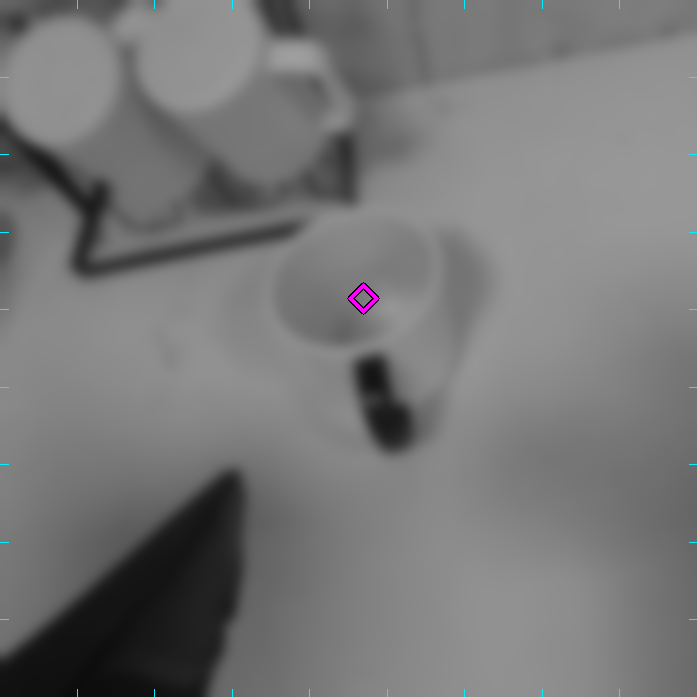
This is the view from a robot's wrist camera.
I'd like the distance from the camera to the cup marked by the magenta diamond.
Around 15.9 inches.
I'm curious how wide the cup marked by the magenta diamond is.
Around 4.6 inches, I'd say.
